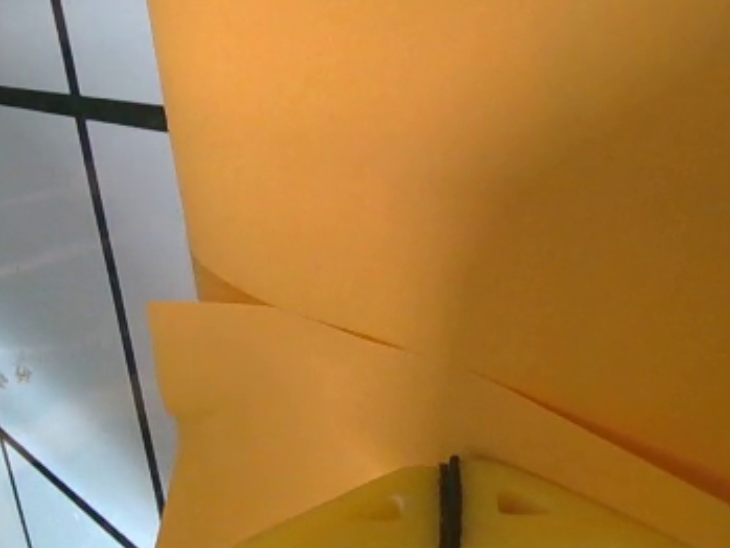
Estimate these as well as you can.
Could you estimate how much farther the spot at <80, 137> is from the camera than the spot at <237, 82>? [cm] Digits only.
4.3

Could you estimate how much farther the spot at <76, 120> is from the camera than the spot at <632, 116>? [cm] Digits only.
7.9

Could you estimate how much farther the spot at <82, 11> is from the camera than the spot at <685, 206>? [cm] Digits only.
6.6

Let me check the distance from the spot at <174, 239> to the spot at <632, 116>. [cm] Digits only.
8.4

